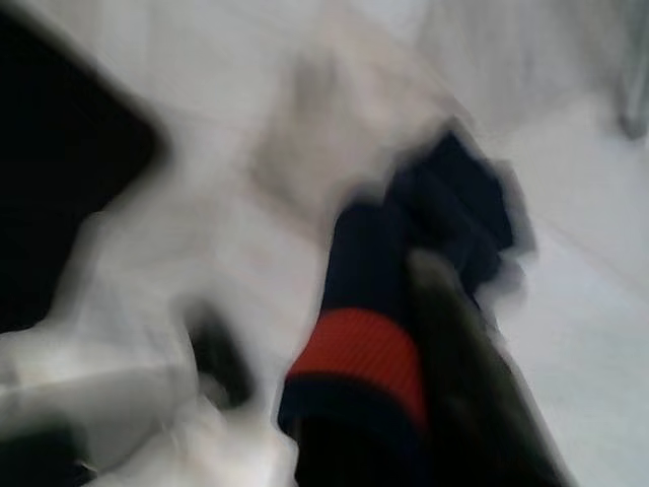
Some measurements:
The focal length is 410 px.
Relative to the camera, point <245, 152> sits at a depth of 68 centimeters.
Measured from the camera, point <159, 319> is 69 centimeters away.
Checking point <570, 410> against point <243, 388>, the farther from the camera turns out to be point <243, 388>.
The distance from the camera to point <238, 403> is 65 centimeters.
